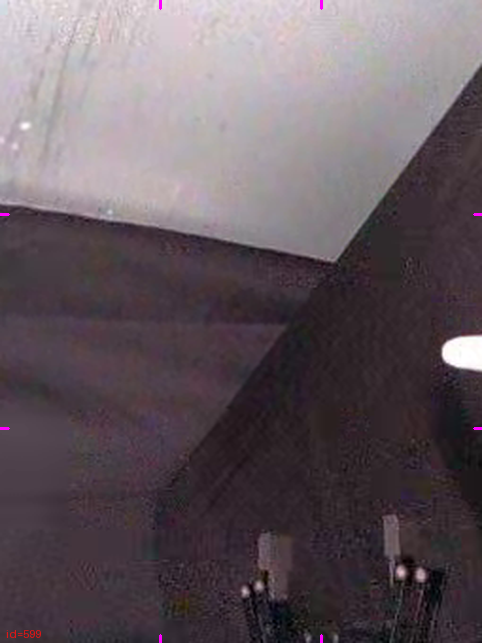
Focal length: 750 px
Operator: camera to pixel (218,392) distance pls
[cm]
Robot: 93.1 centimeters
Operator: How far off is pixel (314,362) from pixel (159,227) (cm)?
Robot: 37.4 centimeters
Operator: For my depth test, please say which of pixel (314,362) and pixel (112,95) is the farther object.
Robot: Pixel (112,95)
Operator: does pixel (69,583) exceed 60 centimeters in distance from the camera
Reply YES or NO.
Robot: YES
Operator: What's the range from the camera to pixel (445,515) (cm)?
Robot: 44.7 centimeters
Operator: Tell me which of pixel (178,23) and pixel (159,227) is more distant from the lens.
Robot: Pixel (159,227)
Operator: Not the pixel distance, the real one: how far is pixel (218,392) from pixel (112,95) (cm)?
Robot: 36.1 centimeters
